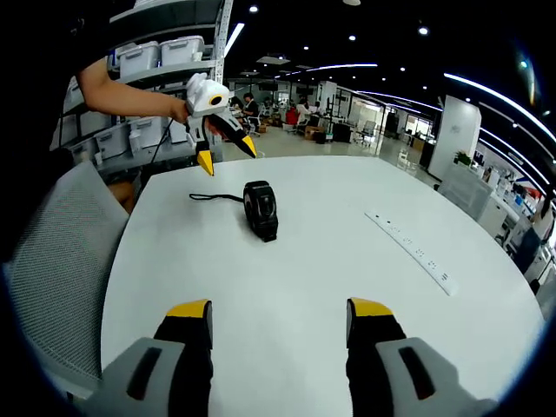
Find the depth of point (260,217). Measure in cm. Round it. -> 31 cm
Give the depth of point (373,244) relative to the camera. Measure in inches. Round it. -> 13 in
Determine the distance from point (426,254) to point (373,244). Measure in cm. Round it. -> 14 cm
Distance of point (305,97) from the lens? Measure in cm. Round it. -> 513 cm
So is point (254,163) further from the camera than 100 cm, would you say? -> no
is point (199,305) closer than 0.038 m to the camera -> no
